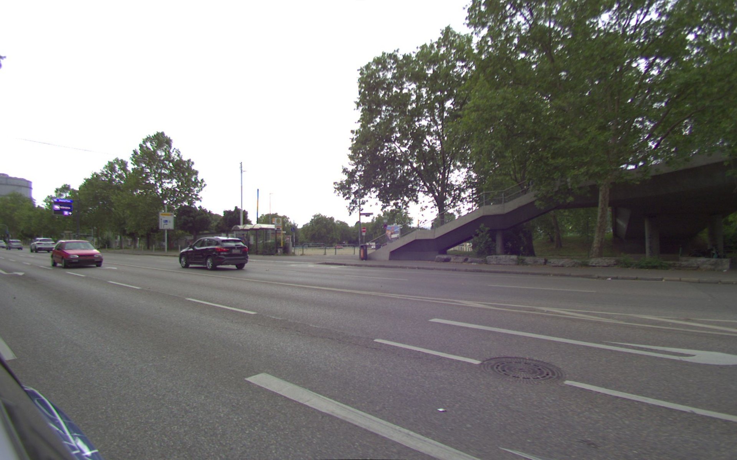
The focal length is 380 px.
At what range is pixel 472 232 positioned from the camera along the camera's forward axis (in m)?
24.8

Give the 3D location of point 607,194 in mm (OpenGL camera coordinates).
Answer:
(12535, 1718, -19657)

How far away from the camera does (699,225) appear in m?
34.2

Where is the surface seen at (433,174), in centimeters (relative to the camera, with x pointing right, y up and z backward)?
(640, 471, -3455)

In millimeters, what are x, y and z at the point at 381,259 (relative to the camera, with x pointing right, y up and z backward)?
(1281, -2025, -25911)

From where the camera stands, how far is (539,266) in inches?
752

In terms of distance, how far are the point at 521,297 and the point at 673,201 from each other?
71.3 feet

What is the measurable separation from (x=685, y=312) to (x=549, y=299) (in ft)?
7.82

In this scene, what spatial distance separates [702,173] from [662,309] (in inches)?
618

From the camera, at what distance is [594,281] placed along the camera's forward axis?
43.6 feet

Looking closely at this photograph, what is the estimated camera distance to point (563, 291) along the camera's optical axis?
408 inches

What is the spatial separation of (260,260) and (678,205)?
26647 millimetres

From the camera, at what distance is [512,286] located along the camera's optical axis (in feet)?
37.8

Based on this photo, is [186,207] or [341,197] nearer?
[341,197]

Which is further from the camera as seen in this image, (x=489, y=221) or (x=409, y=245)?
(x=409, y=245)

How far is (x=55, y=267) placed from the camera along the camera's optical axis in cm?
1973

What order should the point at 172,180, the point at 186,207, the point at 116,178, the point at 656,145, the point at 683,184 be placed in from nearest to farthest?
the point at 656,145, the point at 683,184, the point at 186,207, the point at 172,180, the point at 116,178

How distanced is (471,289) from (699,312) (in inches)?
194

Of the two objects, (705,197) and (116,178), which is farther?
(116,178)

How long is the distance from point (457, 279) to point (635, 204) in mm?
18044

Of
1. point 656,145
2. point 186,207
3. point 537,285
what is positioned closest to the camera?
point 537,285

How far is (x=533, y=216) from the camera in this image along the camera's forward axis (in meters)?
23.5

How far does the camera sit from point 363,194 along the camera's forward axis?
3041cm
